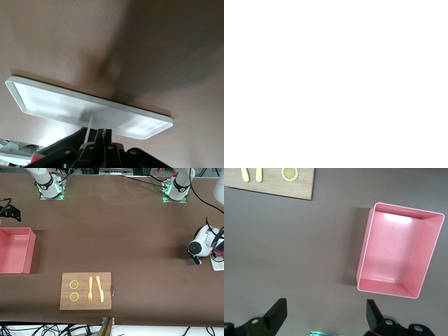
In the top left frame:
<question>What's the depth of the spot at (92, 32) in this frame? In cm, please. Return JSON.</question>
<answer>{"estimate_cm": 10.9}</answer>
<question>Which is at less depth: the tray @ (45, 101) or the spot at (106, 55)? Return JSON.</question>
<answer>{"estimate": "spot at (106, 55)"}</answer>
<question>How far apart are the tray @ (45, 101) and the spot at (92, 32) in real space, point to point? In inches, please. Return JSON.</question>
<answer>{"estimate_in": 6.0}</answer>
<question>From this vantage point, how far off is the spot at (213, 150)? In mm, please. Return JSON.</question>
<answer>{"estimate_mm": 309}</answer>
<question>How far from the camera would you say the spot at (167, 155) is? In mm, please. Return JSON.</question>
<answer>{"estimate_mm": 404}</answer>
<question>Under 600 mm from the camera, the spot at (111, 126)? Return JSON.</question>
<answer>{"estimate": true}</answer>
